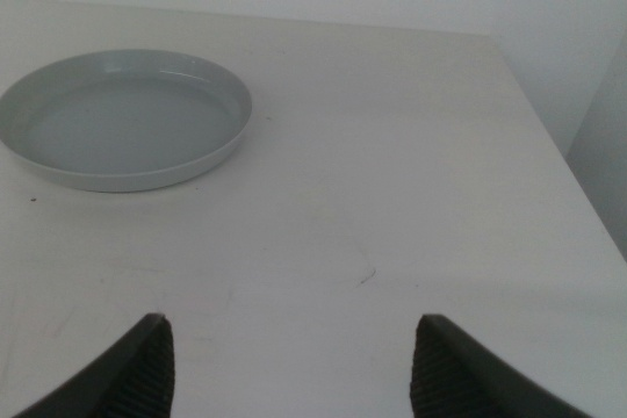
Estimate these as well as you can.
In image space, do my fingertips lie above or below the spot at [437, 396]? above
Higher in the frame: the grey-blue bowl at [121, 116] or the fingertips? the grey-blue bowl at [121, 116]
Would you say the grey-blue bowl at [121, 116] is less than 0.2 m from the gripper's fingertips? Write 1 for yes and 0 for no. 0
